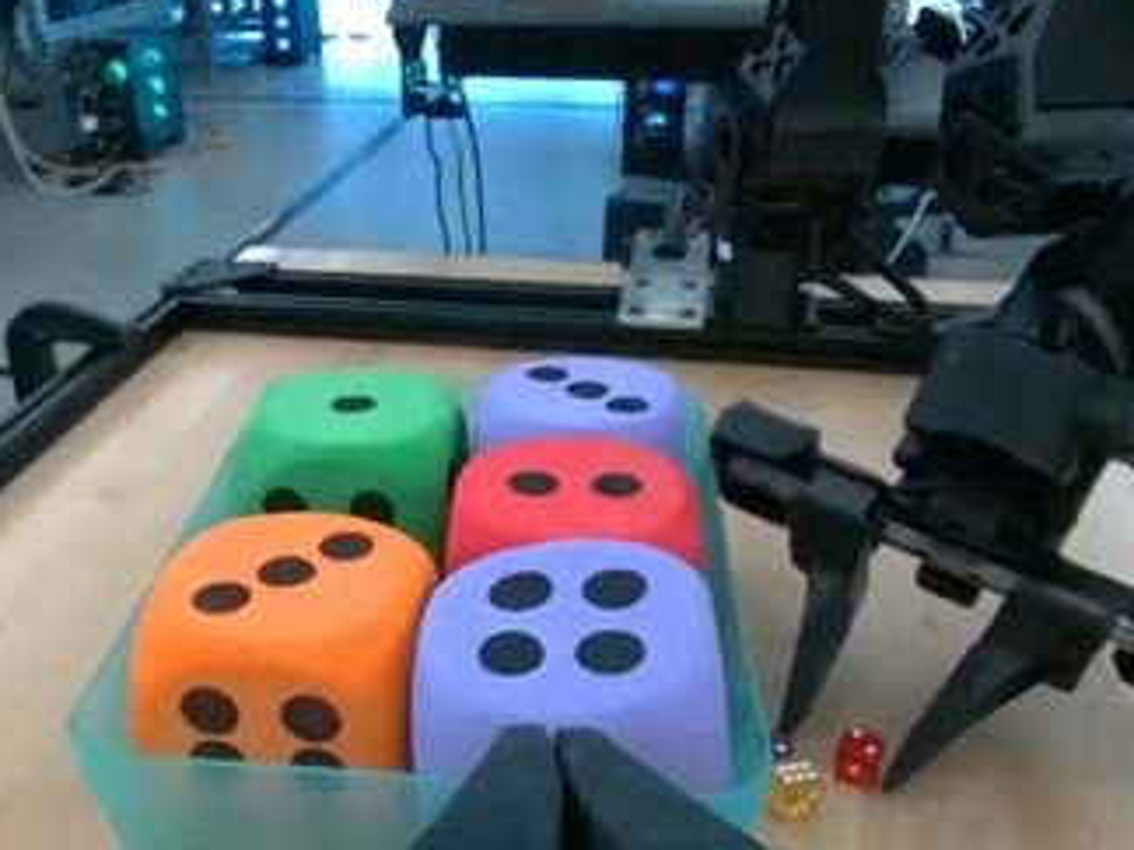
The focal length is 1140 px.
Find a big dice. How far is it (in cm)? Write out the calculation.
Pixel: (554, 487)
Edges: (452, 504), (697, 500)
Span in pixels = sqrt((697 - 452)^2 + (504 - 500)^2) = 245 px
Physical span ≈ 7.9 cm
Distance from the camera = focal length * physical span / span in pixels = 1140 * 7.9 / 245 = 36.8 cm
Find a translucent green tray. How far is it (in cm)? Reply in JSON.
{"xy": [260, 841], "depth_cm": 30.5}
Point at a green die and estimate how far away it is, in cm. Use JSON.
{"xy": [351, 445], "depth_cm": 40.9}
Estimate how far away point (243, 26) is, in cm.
565.4
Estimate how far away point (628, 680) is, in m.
0.277
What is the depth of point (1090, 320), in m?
0.346
